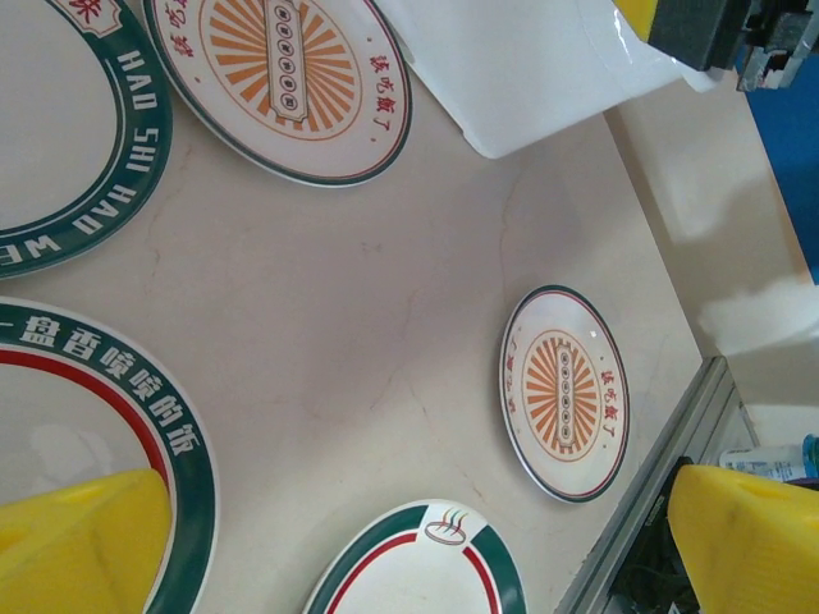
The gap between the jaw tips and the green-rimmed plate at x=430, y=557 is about 249 millimeters.
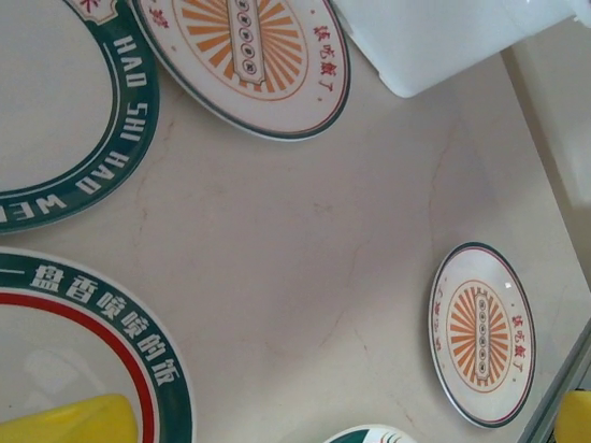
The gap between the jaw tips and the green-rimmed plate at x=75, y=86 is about 242 millimeters.
